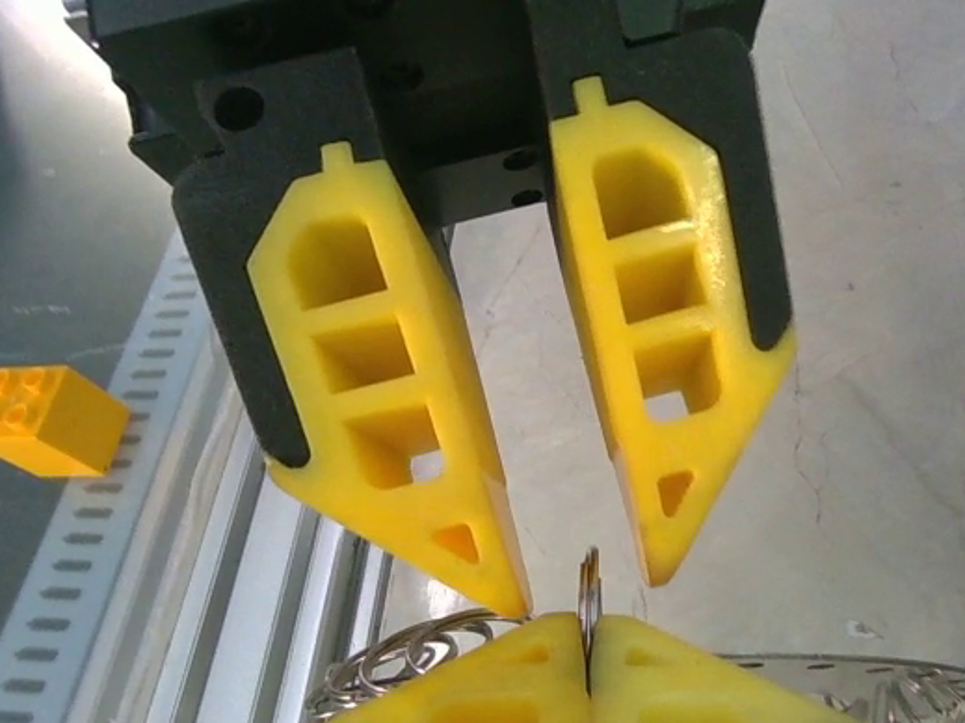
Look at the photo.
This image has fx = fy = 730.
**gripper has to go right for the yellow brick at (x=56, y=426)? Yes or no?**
no

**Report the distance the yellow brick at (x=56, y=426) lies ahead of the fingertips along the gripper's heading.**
6.8 inches

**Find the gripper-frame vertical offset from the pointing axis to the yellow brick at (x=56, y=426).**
2.6 inches down

